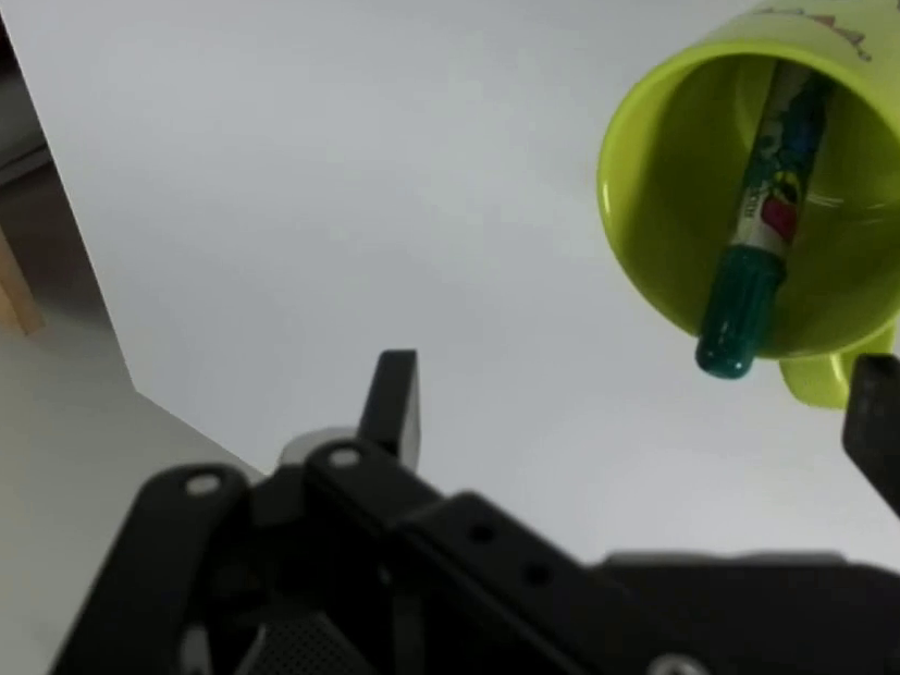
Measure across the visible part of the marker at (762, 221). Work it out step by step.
Real size ≈ 1.6 cm
Edges: (737, 214), (794, 231)
Size in pixels = √((794 - 737)² + (231 - 214)²) = 59 px
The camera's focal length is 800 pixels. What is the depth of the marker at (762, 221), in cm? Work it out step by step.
Depth = focal length · real size / size in pixels = 800 · 1.6 / 59 = 21.7 cm
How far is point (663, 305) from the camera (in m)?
0.24
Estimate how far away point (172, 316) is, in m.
0.67
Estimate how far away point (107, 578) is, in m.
0.09
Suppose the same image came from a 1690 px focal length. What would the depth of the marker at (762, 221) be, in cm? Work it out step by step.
Depth = focal length · real size / size in pixels = 1690 · 1.6 / 59 = 45.8 cm
